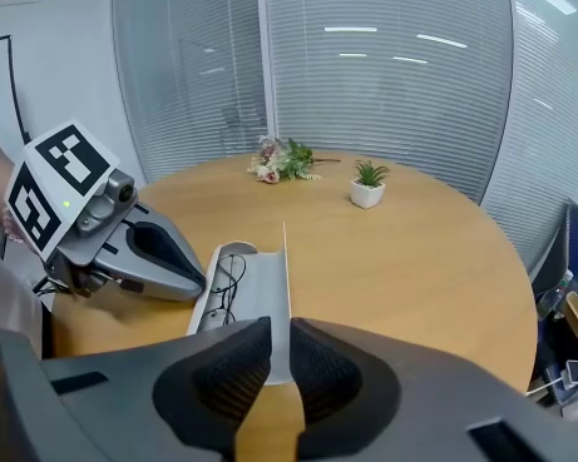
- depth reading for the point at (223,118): 90.5 cm.
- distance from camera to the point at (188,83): 81.5 cm.
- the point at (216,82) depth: 79.3 cm.
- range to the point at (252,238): 30.3 cm.
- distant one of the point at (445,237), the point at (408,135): The point at (408,135).
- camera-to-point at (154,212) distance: 19.4 cm.
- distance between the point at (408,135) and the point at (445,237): 67.0 cm.
